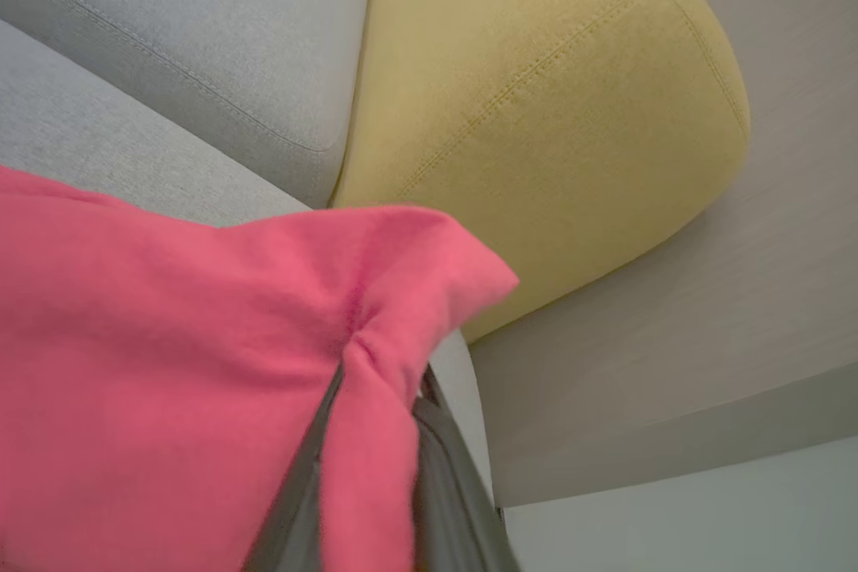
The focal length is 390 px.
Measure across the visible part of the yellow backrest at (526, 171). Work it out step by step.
Actual size ≈ 43.3 cm
Edges: (342, 171), (737, 171)
Apparent size = 737 - 342 = 395 px
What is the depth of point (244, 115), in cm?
40.4
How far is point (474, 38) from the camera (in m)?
0.389
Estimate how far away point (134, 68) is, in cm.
34.8
